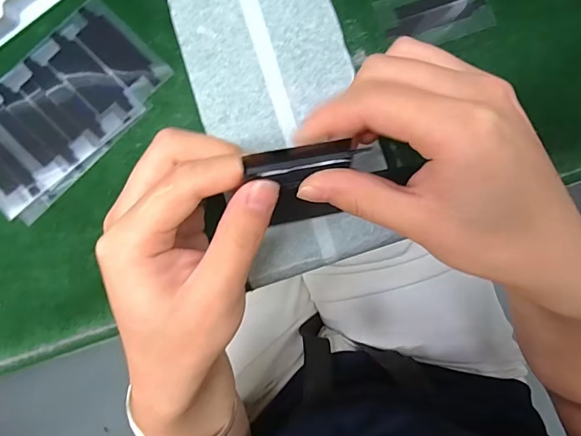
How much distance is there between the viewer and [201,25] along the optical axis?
240 millimetres

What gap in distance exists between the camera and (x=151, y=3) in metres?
0.241

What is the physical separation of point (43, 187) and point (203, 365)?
0.138 metres

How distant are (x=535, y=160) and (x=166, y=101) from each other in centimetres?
19.2

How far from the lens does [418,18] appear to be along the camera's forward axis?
233 millimetres

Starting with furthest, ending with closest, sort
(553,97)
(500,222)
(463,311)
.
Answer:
(463,311)
(553,97)
(500,222)

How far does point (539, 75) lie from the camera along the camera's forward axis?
228 mm

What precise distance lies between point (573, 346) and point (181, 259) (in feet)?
0.663

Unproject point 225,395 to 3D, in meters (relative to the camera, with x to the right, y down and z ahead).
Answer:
(-0.037, 0.104, 0.262)

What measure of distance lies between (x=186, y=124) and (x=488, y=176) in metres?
0.170

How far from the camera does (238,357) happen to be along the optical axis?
41.5 cm

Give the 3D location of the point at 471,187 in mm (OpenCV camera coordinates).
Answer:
(61, -10, 138)

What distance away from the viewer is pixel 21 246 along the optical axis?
0.245 meters

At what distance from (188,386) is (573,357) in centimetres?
19.9

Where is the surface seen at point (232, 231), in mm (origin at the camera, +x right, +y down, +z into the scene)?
(-22, 5, 168)

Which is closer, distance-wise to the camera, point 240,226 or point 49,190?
point 240,226

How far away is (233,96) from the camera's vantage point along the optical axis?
0.240 meters

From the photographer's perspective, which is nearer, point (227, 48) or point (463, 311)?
point (227, 48)

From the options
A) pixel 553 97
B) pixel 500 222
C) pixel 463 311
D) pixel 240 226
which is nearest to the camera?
pixel 500 222

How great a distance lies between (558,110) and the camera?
229 mm

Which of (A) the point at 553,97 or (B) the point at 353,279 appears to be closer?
(A) the point at 553,97

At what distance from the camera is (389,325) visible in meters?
0.409

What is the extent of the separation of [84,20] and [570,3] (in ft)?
0.932
